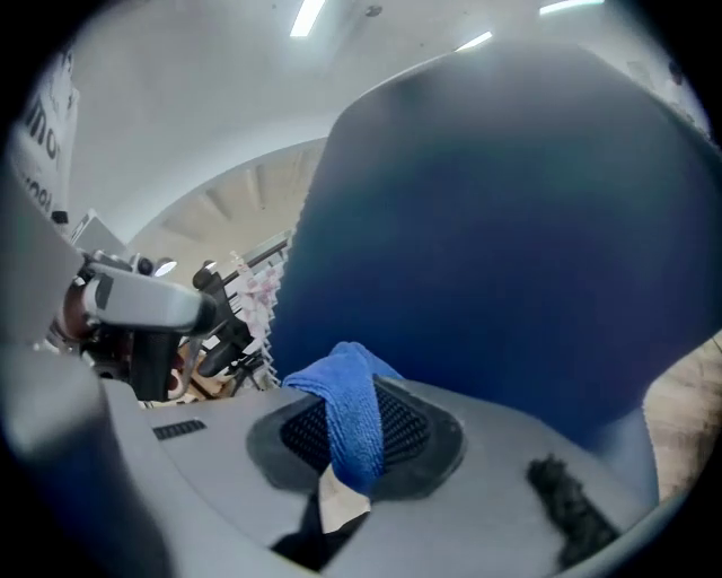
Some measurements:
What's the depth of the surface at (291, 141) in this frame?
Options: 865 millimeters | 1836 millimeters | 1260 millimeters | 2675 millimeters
1836 millimeters
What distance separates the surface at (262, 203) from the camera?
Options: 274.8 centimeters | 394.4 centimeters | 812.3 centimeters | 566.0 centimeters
566.0 centimeters
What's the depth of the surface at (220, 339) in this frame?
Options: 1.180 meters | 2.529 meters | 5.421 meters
1.180 meters
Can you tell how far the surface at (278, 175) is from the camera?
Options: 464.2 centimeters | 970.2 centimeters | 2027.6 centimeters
464.2 centimeters
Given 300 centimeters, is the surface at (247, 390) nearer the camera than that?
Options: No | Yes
Yes
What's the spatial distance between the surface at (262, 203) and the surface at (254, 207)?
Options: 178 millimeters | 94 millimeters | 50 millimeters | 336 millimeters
336 millimeters
